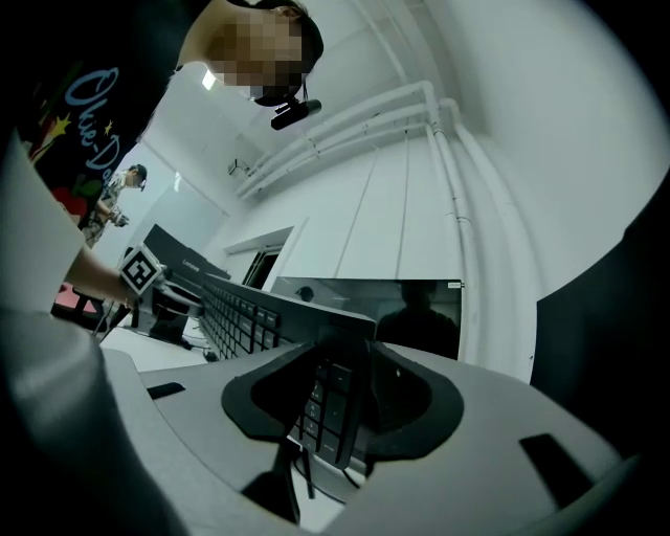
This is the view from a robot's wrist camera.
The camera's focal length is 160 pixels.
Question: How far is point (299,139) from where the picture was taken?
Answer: 4.8 feet from the camera.

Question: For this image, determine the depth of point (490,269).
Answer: About 1.3 feet.

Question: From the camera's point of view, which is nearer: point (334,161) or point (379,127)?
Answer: Point (379,127) is nearer.

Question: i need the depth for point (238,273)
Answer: I'd estimate 6.0 feet.

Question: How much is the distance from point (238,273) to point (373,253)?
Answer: About 6.1 feet apart.

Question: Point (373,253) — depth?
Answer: That's 2.4 feet.

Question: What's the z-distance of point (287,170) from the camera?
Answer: Around 6.1 feet.

